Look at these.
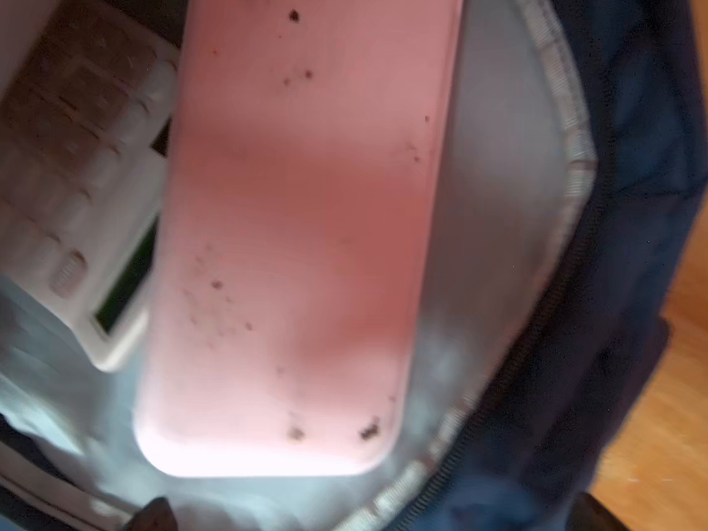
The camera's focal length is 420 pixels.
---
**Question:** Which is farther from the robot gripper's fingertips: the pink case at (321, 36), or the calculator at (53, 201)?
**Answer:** calculator

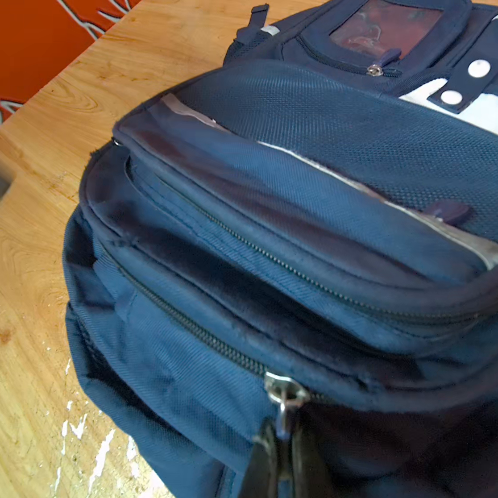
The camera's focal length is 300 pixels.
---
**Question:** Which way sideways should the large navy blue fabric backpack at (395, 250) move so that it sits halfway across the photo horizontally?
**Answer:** left

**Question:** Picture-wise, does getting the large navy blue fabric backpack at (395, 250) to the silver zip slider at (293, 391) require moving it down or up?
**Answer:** down

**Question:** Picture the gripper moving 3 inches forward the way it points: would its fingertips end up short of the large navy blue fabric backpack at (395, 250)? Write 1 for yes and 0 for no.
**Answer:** 0

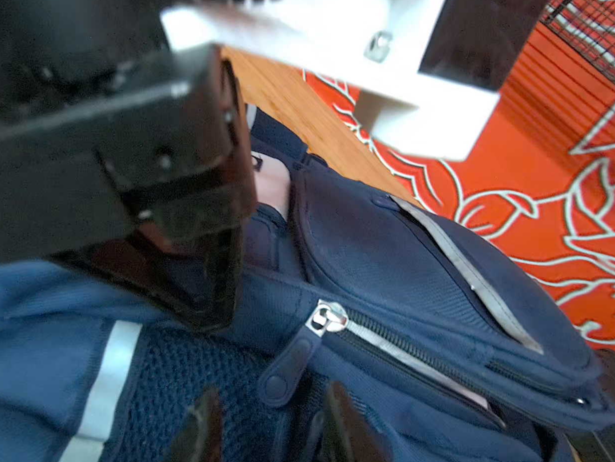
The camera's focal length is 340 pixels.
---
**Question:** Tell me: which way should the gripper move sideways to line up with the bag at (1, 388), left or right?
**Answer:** left

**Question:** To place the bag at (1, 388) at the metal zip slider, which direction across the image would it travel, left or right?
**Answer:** right

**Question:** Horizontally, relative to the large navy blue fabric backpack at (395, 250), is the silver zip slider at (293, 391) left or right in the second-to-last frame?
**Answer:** left

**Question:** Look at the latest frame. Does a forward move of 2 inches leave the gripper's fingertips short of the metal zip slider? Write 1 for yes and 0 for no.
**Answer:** 0

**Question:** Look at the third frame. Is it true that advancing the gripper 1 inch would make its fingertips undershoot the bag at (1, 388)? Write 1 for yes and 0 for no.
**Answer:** 0

